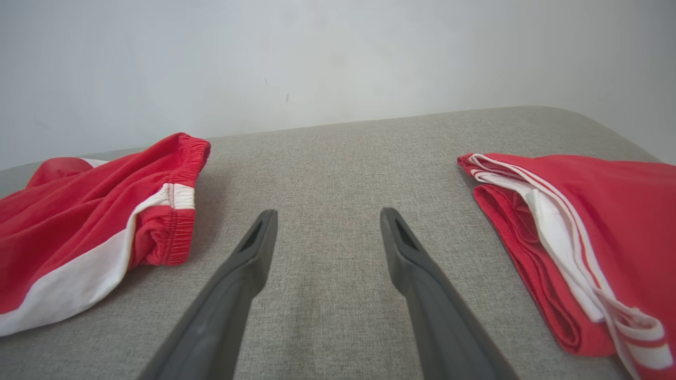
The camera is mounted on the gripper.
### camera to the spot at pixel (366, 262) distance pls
16.2 centimetres

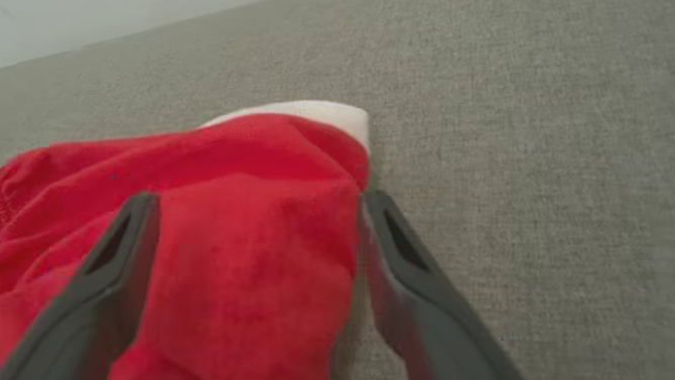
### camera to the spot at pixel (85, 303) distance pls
7.5 centimetres

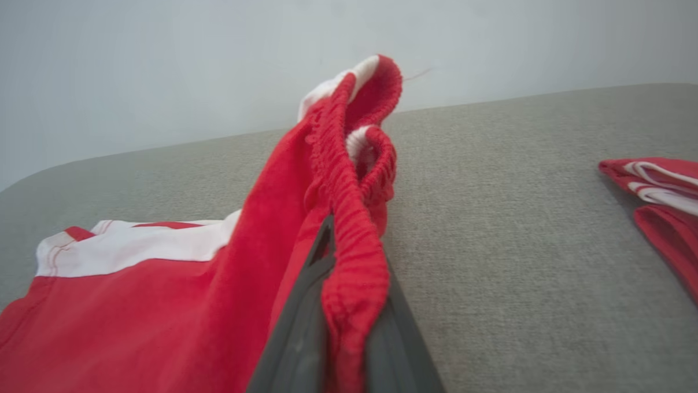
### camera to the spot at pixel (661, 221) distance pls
13.3 centimetres

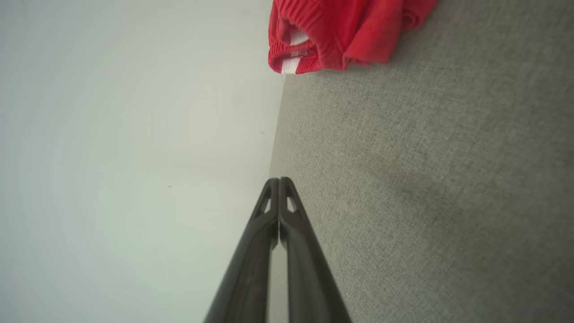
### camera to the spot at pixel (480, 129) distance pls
9.3 centimetres

